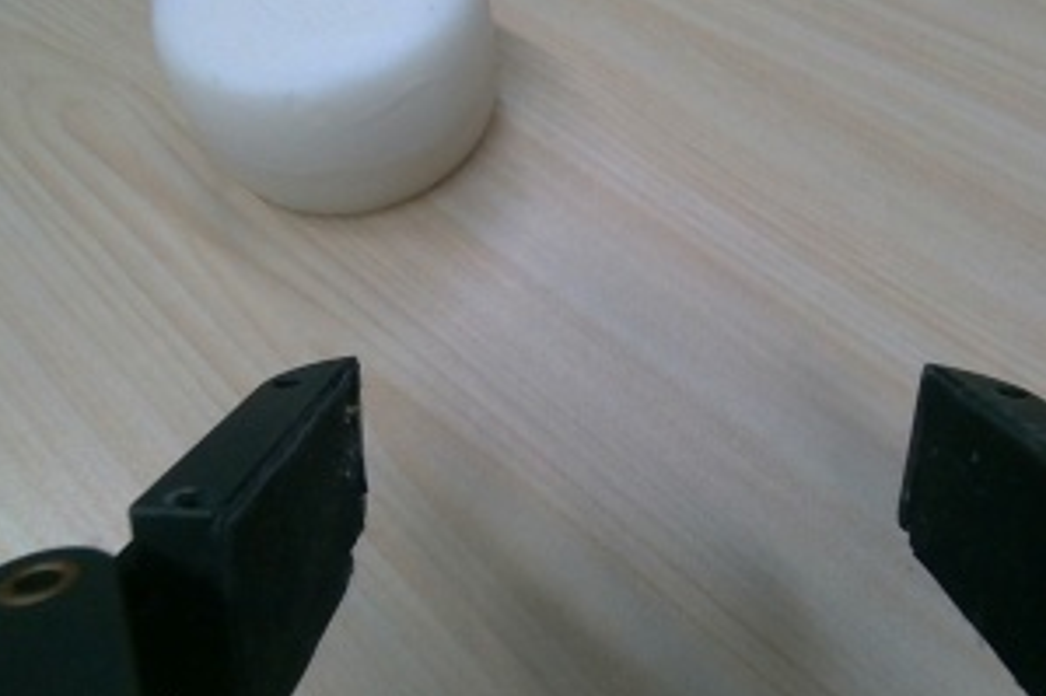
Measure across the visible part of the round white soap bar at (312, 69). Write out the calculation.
Actual size: about 6.1 cm
Opposite edges: (166, 69), (495, 69)
Size in the image = 495 - 166 = 329 px
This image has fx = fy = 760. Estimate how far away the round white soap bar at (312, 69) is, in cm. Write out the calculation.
Distance from the camera = focal length * actual size / size in the image = 760 * 6.1 / 329 = 14.1 cm
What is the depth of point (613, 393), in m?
0.143
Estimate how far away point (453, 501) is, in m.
0.134
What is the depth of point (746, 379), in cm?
14.4
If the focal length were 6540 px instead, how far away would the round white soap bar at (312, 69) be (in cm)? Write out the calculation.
Distance from the camera = focal length * actual size / size in the image = 6540 * 6.1 / 329 = 121.3 cm
